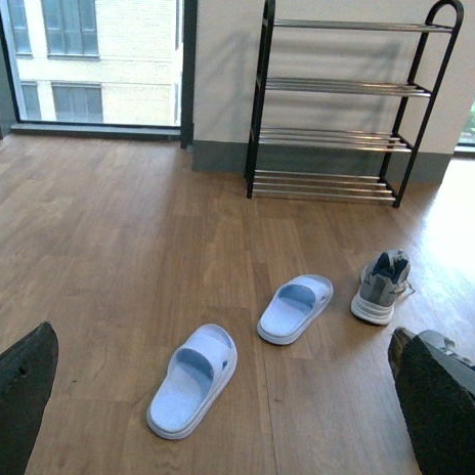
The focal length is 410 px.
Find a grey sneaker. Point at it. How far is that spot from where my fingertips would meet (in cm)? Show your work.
Where the fingertips would meet: pixel (218, 337), depth ≈ 10.2 cm
Grey sneaker: pixel (384, 275), depth ≈ 81.5 cm
Ahead = object depth - fingertip depth = 81.5 - 10.2 = 71.3 cm
Right of the fingertips ≈ 39.5 cm
Down from the fingertips ≈ 2.7 cm
Total distance = √(ahead² + right² + down²) = √(71.3² + 39.5² + 2.7²) = 81.6 cm
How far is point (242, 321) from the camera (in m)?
0.84
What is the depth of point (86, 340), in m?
0.79
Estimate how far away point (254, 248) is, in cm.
107.4
